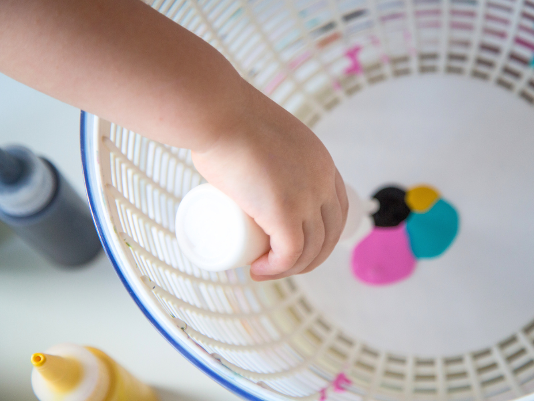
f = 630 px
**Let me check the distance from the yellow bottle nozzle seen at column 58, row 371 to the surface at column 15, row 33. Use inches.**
7.2 in

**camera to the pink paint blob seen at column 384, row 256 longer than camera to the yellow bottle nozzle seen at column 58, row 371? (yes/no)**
yes

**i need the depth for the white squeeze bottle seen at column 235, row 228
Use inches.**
13.2 in

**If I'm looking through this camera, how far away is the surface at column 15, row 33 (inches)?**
10.8 in

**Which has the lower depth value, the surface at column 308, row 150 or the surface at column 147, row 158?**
the surface at column 308, row 150

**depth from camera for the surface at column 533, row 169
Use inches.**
18.6 in

